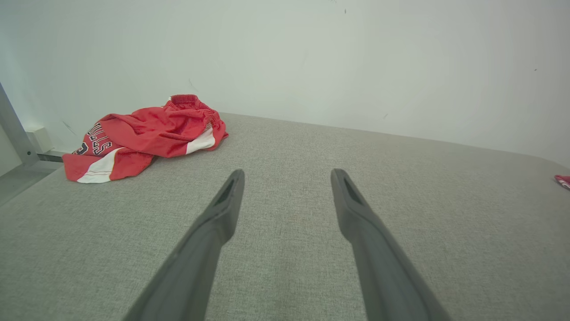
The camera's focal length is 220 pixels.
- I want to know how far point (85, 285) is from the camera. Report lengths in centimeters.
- 16.8 centimeters.
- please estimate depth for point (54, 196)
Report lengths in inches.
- 9.4 inches.
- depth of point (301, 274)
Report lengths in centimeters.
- 19.1 centimeters.
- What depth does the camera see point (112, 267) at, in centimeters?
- 18.1 centimeters.
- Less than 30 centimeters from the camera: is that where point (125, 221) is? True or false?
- True.
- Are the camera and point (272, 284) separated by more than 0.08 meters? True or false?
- True.
